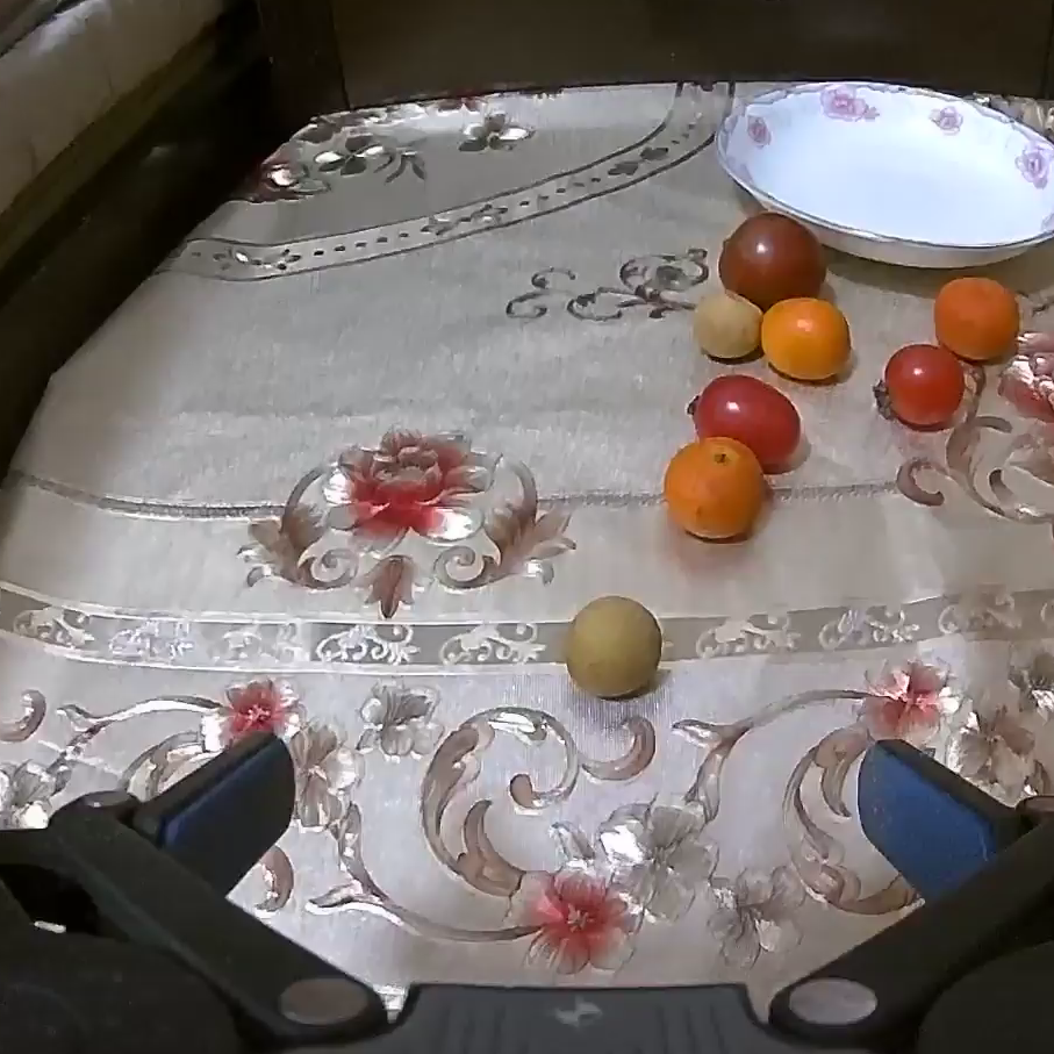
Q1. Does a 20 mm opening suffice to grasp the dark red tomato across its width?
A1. No

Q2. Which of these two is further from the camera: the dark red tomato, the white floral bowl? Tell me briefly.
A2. The white floral bowl lies farther out.

